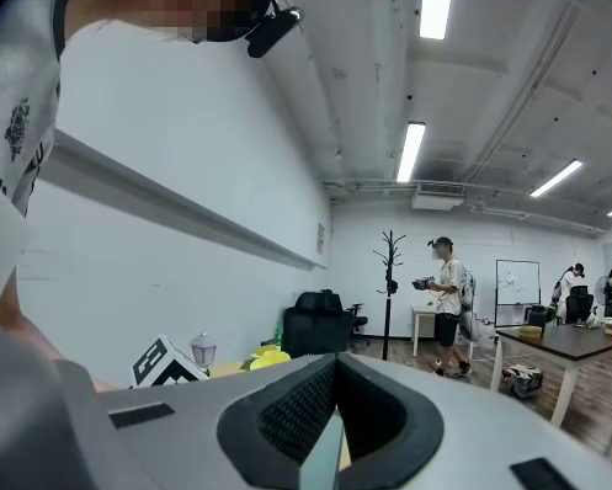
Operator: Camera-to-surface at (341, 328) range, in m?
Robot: 1.21 m
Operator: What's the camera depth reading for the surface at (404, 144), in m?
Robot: 2.01 m
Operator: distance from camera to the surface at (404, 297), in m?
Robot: 3.49 m
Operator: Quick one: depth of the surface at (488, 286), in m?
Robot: 2.84 m
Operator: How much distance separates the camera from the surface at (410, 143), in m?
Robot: 1.95 m
